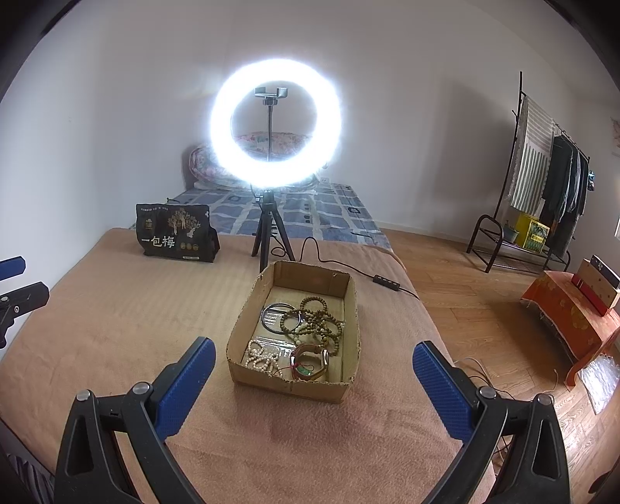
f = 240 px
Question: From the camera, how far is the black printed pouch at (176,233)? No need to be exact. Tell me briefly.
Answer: Looking through the camera, the black printed pouch at (176,233) is about 21 in away.

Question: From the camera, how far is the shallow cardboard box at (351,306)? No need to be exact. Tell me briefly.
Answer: Looking through the camera, the shallow cardboard box at (351,306) is about 17 in away.

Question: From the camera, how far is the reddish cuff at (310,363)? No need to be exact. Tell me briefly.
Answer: Looking through the camera, the reddish cuff at (310,363) is about 14 in away.

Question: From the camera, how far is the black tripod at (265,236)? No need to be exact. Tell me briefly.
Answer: Looking through the camera, the black tripod at (265,236) is about 20 in away.

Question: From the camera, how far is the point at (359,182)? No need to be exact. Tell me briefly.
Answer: Looking through the camera, the point at (359,182) is about 67 in away.

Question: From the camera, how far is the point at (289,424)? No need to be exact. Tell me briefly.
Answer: Looking through the camera, the point at (289,424) is about 10 in away.

